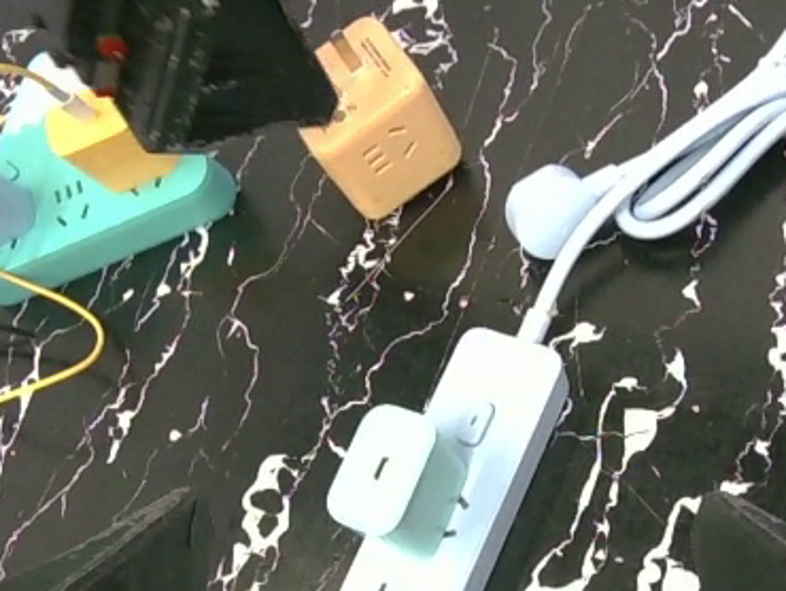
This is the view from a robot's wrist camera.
how far is the teal strip at pixel <94, 224> in front of gripper along the direction its pointing
In centimeters, please. Answer in a sentence.
Answer: That'd be 25.2 centimetres.
how far from the pale green plug at pixel <398, 487> are the gripper tips right now
In centimeters, please. Tell me briefly.
Answer: 11.9 centimetres from the fingertips.
hmm, the teal strip at pixel <94, 224>... left of my hand or right? Tell me briefly.
Answer: Left, no doubt.
